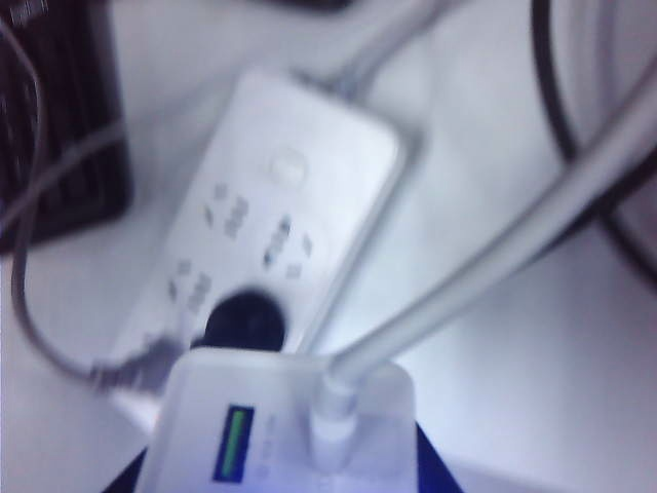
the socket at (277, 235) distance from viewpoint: 23.1 centimeters.
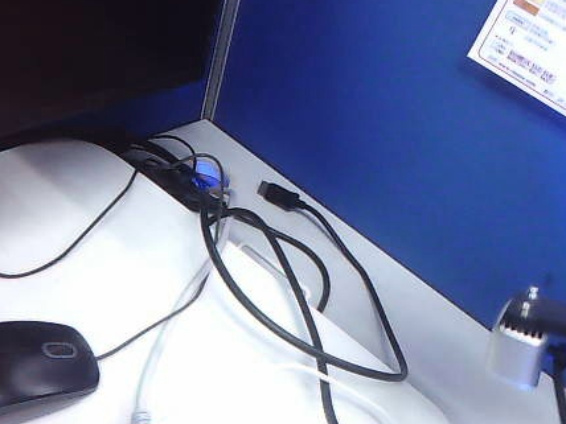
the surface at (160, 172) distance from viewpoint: 62.1 centimeters.
